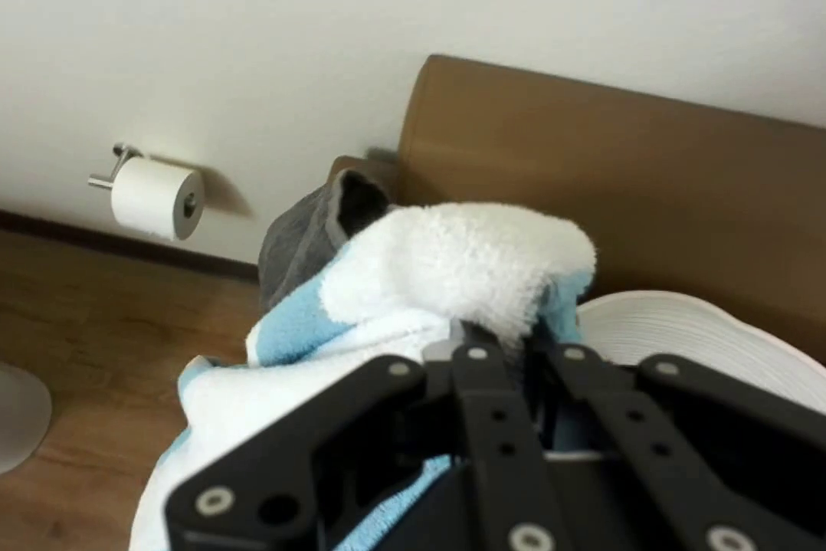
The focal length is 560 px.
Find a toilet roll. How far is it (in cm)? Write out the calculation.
Location: (150, 199)
Edges: (148, 232), (166, 164)
Size in the image = sqrt((166 - 148)^2 + (232 - 164)^2) = 70 px
True size: about 11.6 cm
Distance from the camera = focal length * true size / size in the image = 560 * 11.6 / 70 = 92.8 cm
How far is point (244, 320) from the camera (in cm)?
137.3
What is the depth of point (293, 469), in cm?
9.2
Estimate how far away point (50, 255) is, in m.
1.425
